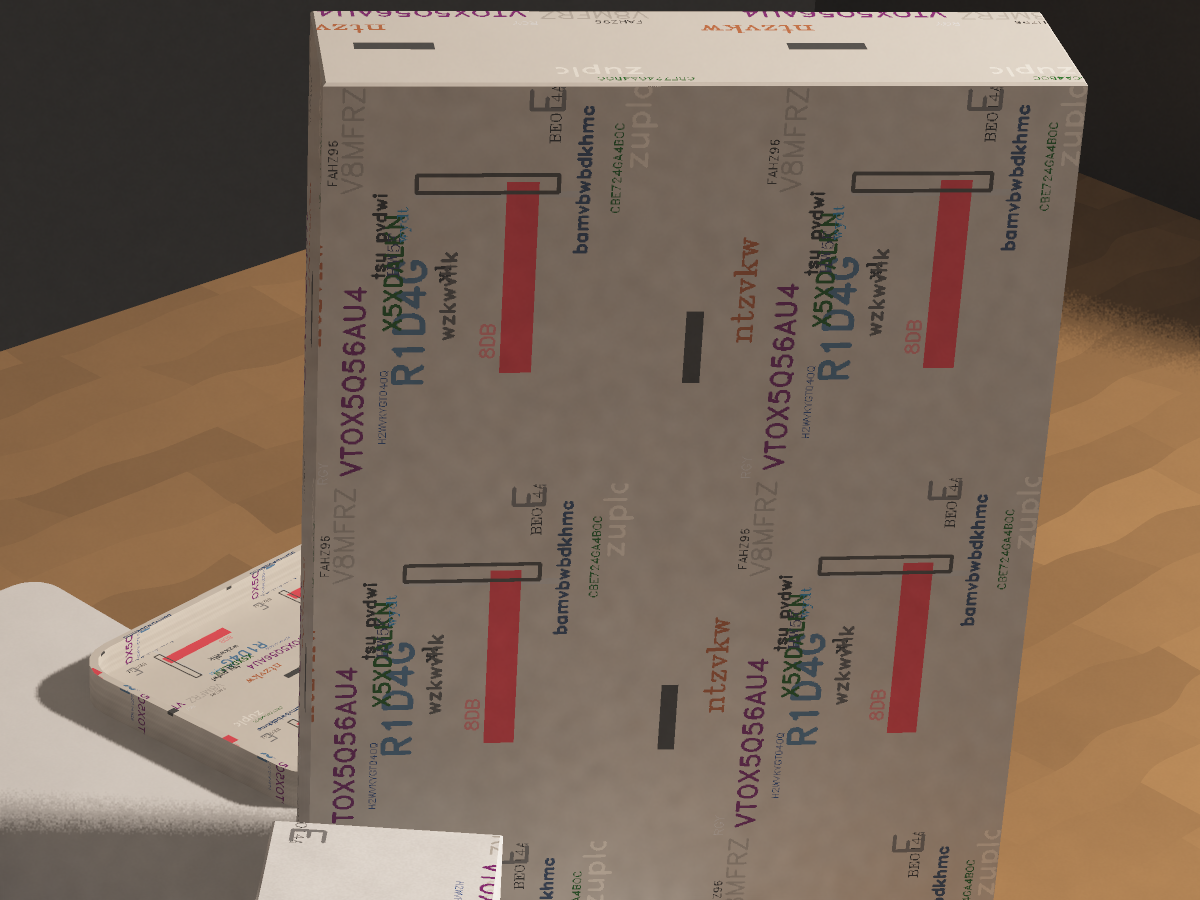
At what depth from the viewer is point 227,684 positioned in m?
1.224

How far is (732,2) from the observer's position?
3.738 meters

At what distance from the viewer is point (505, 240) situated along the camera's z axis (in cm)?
99.6

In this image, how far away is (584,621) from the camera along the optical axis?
1.052 m

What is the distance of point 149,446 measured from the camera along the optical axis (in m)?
1.382

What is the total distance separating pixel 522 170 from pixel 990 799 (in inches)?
9.64

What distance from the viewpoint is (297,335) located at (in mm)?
1472

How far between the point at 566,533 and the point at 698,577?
0.040 metres

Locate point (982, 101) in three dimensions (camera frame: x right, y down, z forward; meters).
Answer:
(0.100, -0.091, 0.995)

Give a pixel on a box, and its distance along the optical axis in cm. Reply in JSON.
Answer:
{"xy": [679, 438], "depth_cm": 102.9}

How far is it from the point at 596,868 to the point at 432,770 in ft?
0.195

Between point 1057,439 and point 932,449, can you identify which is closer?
point 932,449

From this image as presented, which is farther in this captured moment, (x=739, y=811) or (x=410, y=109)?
(x=739, y=811)

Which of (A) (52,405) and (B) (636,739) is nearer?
(B) (636,739)

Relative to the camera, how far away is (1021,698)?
4.106ft

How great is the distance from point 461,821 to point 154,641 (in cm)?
19.9

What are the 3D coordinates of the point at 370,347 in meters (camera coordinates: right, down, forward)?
(-0.061, -0.027, 1.005)

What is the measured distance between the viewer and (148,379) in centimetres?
143.1
